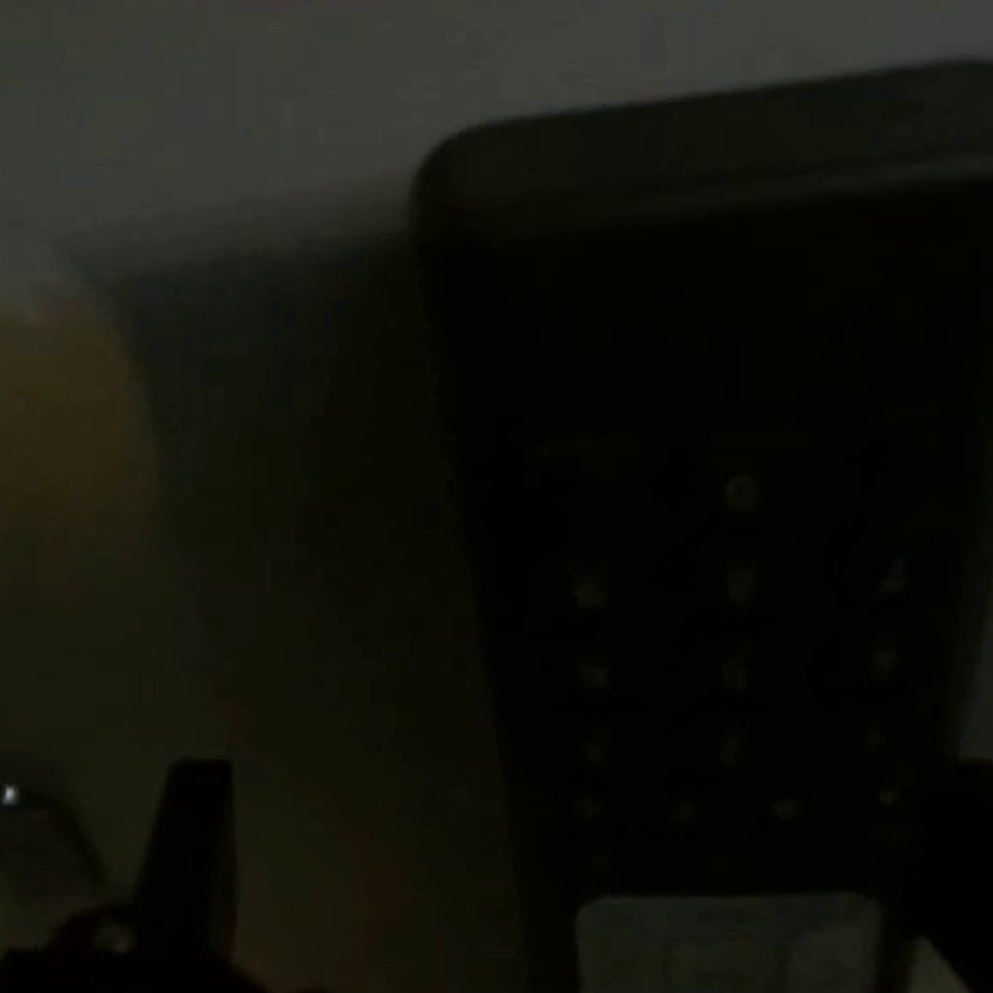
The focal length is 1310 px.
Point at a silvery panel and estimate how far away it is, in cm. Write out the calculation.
Position in the image: (727, 977)
Edges: (578, 983), (877, 980)
Span in the image = sqrt((877 - 578)^2 + (983 - 980)^2) = 299 px
True span ≈ 3.5 cm
Distance = focal length * true span / span in the image = 1310 * 3.5 / 299 = 15.3 cm
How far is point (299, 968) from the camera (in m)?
0.203
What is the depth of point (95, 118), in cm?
12.4
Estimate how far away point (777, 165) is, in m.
0.100
